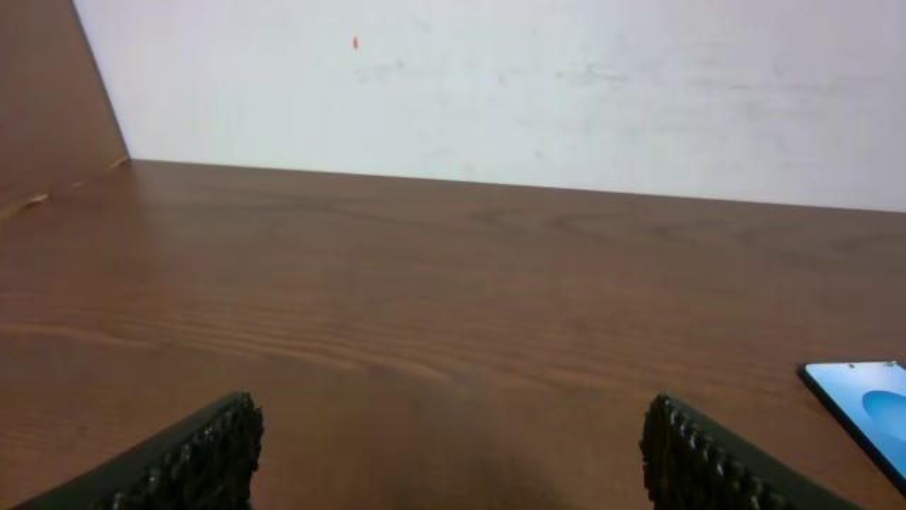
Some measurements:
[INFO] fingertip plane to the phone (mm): 168
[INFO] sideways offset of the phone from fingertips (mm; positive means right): 274
